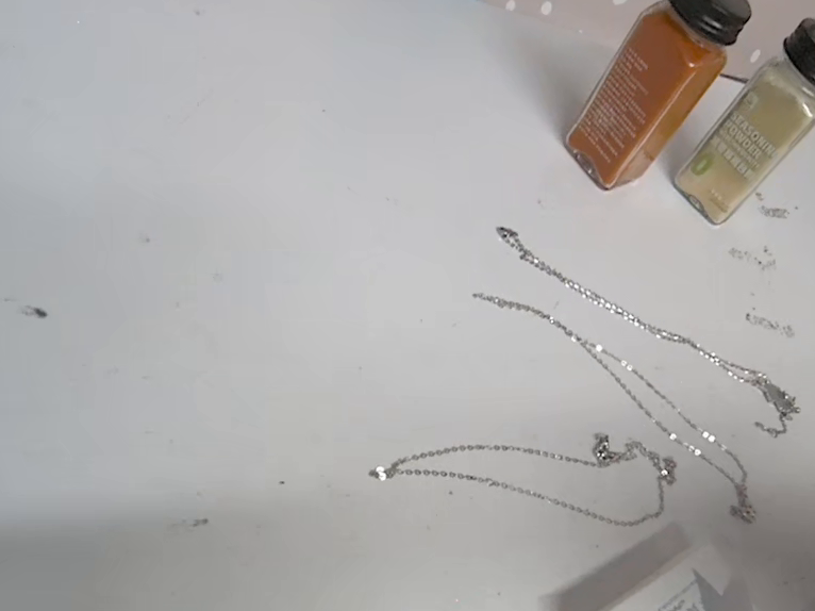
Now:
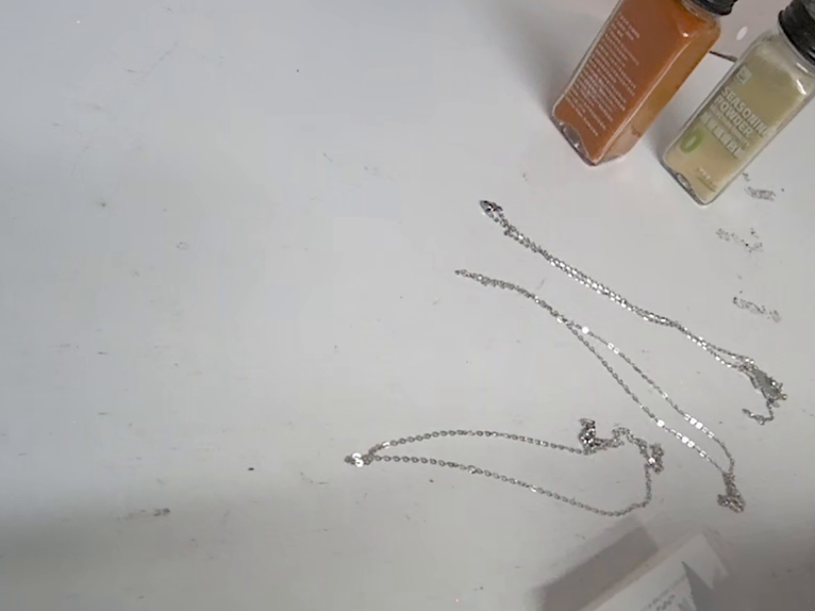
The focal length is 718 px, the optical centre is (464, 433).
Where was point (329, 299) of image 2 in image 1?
[353, 324]
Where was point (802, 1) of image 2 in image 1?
[806, 28]
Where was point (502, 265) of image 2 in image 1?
[518, 288]
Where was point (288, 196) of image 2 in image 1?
[315, 228]
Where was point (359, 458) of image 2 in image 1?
[382, 471]
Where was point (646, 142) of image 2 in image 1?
[658, 165]
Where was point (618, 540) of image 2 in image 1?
[630, 548]
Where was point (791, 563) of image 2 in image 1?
[804, 572]
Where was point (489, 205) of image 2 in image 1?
[506, 231]
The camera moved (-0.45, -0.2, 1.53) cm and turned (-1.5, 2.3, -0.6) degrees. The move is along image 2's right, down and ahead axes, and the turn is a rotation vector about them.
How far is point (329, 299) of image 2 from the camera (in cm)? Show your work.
In image 1: (353, 324)
Lens distortion: small, but non-square pixels can throw off triangulation
Depth ≈ 27.7 cm
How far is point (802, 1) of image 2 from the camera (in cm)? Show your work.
In image 1: (806, 28)
Lens distortion: small, but non-square pixels can throw off triangulation
Depth ≈ 37.4 cm
